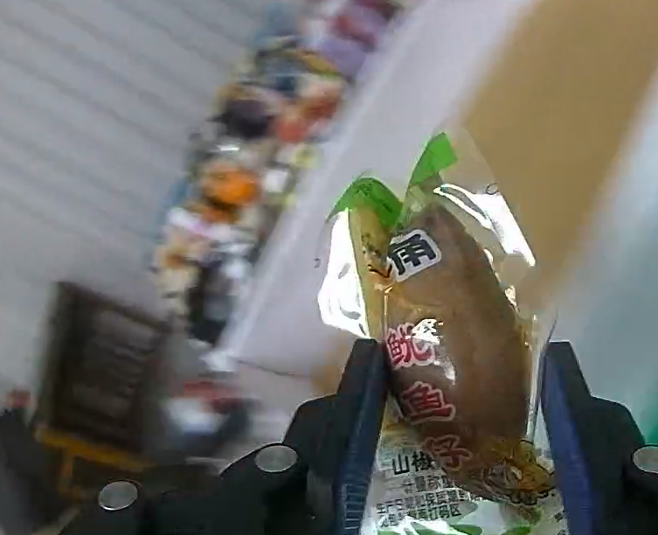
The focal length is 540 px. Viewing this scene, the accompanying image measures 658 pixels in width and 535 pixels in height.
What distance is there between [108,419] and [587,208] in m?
3.416

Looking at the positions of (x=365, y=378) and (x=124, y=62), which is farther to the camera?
(x=124, y=62)

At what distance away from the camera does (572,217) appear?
35.3 cm

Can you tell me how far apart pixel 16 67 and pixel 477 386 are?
3.162m

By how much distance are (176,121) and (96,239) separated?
0.832m

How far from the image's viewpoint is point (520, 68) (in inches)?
17.86

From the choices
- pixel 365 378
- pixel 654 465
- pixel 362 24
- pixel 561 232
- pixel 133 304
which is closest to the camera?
pixel 654 465

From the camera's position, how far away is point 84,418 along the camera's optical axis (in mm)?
3128

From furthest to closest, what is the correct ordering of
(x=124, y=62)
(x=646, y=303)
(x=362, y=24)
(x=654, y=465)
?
(x=124, y=62)
(x=362, y=24)
(x=646, y=303)
(x=654, y=465)

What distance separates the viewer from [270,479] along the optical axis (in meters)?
0.083

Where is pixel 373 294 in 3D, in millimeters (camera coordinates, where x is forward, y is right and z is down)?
(129, 10, 6)

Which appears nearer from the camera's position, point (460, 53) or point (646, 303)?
point (646, 303)

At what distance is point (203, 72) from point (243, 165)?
6.421 ft

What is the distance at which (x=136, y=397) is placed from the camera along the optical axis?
3189 mm

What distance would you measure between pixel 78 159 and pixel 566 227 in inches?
117.01

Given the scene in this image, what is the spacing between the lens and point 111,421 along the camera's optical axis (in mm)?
3187

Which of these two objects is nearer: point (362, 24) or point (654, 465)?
point (654, 465)

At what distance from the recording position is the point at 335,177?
0.457m

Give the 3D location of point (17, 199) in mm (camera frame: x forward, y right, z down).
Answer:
(2753, -1831, -332)

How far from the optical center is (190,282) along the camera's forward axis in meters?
1.123

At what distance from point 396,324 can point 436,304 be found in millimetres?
10

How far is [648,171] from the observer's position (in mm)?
195

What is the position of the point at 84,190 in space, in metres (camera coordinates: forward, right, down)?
(2.872, -1.426, -0.400)
